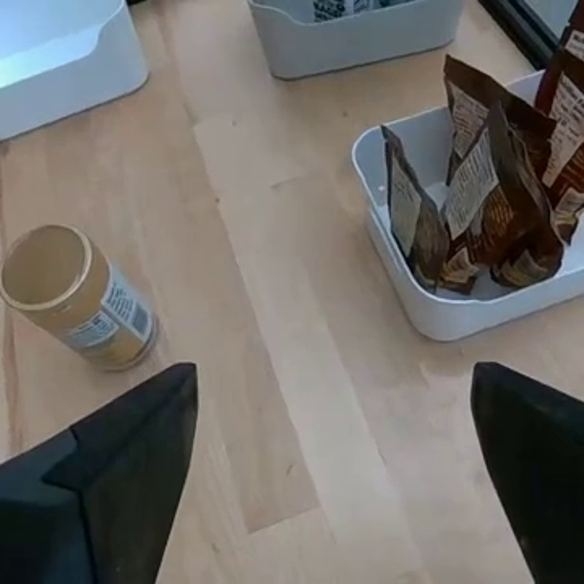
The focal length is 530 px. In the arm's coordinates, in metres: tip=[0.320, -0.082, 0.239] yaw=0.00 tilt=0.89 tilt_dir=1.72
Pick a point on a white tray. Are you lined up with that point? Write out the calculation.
White tray: at (312, 47)
Going straight down, the gripper lands at: (375, 519)
Gap right in the picture ≈ -0.022 m
Gap up in the picture ≈ 0.370 m
Picture right, in the arm's axes = (cos(yaw), sin(yaw)) = (cos(0.00), sin(0.00)) = (1.000, 0.000)
Picture up, in the arm's axes = (-sin(yaw), cos(yaw)) = (0.000, 1.000)
Move = gap right × picture right + gap up × picture up = -0.022 × (1.000, 0.000) + 0.370 × (0.000, 1.000) = (-0.022, 0.370) m
Target = tip + move = (0.320, -0.082) + (-0.022, 0.370) = (0.298, 0.288) m
Distance to move = √((-0.022)² + 0.370²) = 0.371 m
Lined up (within 0.02 m)? 0.371 ≥ 0.02, so no
